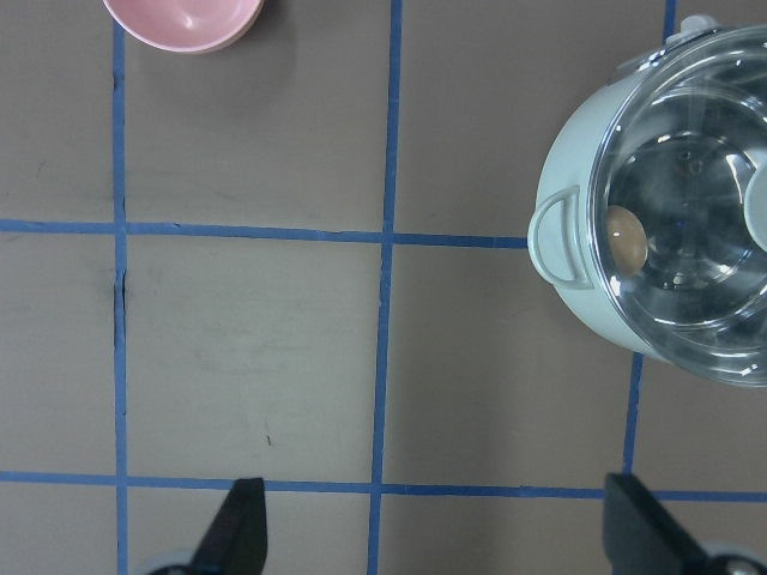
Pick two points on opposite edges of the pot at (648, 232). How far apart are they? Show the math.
Real size ~ 21.3 cm
Opposite edges: (647, 54), (647, 355)
Apparent size = 355 - 54 = 301 px
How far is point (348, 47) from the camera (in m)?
0.49
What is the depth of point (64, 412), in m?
0.52
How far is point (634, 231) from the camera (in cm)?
43.5
